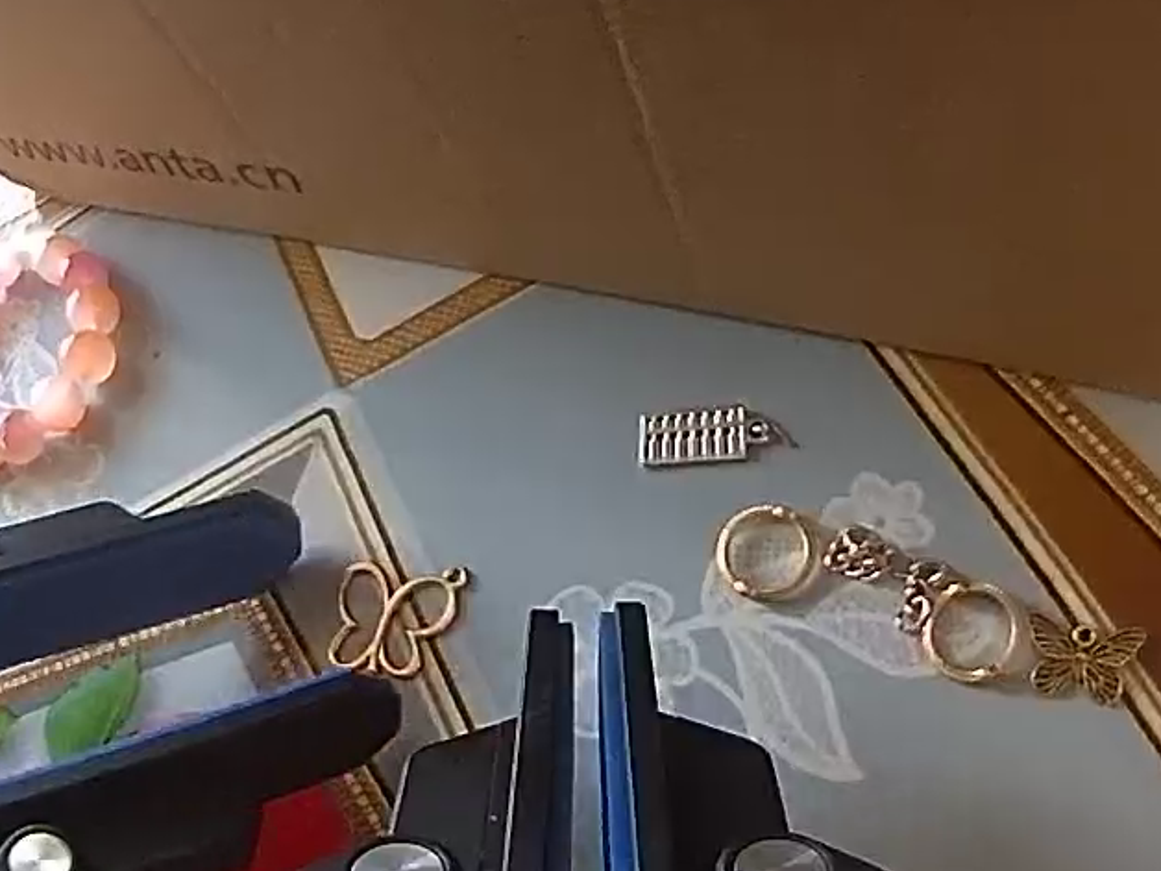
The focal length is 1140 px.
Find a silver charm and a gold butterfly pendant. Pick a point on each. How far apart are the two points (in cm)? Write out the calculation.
Silver charm: at (705, 437), depth ≈ 15.2 cm
Gold butterfly pendant: at (394, 609), depth ≈ 15.0 cm
Difference across the image ≈ 4.8 cm
Depth difference = 15.2 − 15.0 = 0.2 cm
Straight-line distance = √(difference across the image² + depth difference²) = √(4.8² + 0.2²) = 4.8 cm
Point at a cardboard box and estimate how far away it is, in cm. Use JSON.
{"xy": [927, 45], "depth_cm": 9.6}
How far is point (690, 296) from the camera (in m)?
0.157
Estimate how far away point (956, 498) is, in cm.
13.9
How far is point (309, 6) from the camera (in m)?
0.122
